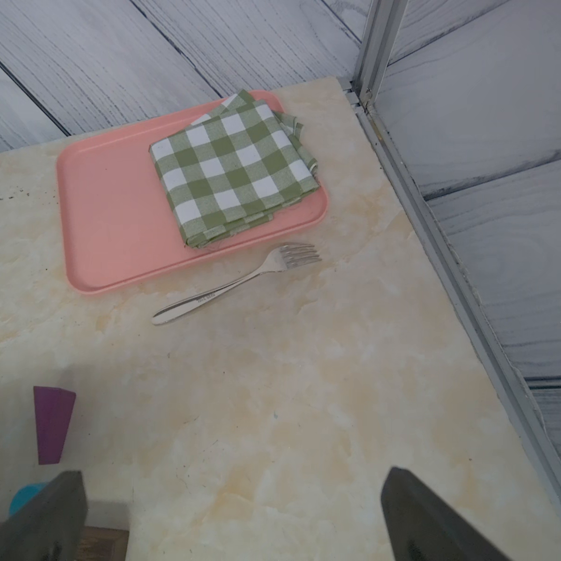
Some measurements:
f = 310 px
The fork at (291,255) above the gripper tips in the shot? yes
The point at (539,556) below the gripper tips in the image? yes
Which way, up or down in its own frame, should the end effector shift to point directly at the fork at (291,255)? down
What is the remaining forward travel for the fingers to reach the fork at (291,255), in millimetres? 260 millimetres
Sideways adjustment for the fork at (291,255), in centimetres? 5.6 centimetres right
